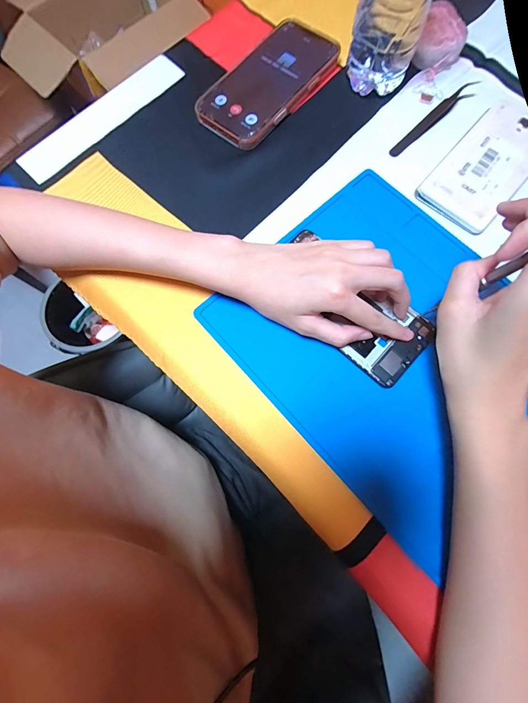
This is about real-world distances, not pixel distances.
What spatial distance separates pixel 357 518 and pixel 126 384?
0.367 meters

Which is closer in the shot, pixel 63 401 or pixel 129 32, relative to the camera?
pixel 63 401

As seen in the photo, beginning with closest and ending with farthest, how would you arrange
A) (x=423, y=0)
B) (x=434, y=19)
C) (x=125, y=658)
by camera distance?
(x=125, y=658) → (x=423, y=0) → (x=434, y=19)

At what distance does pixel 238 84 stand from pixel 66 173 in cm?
20.6

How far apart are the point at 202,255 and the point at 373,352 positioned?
0.530 ft

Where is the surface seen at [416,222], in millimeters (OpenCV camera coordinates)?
(145, -123, 301)

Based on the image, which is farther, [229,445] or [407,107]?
[229,445]

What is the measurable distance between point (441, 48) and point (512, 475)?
420mm

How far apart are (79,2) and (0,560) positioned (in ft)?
3.563

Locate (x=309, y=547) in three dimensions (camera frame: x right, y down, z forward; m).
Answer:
(0.061, 0.263, 0.424)

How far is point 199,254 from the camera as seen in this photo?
250 mm

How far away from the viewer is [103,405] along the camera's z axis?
0.355m

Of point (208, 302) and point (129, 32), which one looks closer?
point (208, 302)

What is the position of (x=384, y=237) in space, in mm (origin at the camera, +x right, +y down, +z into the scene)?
(116, -110, 303)

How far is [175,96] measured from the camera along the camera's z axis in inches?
14.11

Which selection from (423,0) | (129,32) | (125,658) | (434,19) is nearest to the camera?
(125,658)

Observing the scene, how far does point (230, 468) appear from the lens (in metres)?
0.457

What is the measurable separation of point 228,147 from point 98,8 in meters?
0.797

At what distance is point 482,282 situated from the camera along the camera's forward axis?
0.212m

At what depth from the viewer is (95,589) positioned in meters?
0.233

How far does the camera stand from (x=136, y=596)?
25.9 cm

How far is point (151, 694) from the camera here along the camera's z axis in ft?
0.713

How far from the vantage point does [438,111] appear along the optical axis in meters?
0.325
